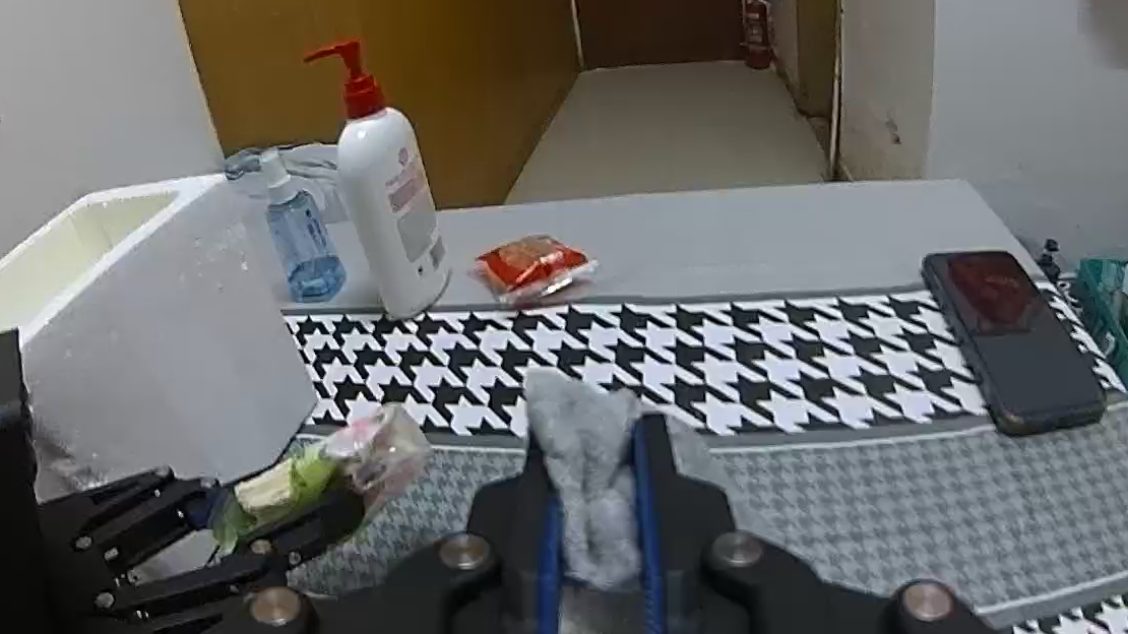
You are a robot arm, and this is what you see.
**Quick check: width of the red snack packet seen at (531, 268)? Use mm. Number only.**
72

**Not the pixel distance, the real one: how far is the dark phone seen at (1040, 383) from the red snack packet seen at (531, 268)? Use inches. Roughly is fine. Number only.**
13

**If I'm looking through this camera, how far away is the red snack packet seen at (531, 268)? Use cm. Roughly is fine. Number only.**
43

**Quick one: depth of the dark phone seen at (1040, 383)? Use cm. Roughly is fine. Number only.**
28

